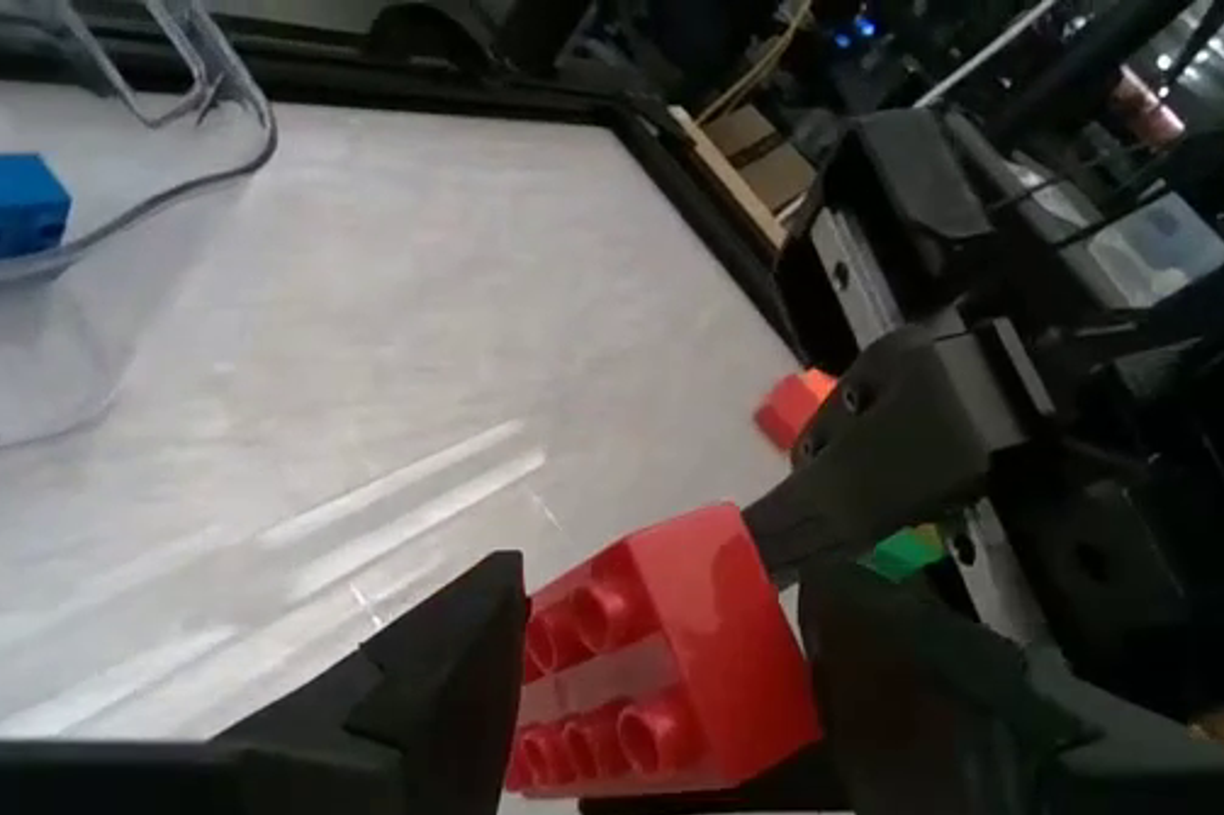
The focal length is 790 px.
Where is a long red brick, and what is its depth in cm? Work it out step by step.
Pixel: (655, 655)
Edges: (584, 566), (689, 791)
Size in pixels = √((689 - 584)² + (791 - 566)²) = 248 px
Actual size ≈ 3.1 cm
Depth = focal length × actual size / size in pixels = 790 × 3.1 / 248 = 9.9 cm
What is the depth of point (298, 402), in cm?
28.5
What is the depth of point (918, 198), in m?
0.139
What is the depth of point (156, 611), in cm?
21.6
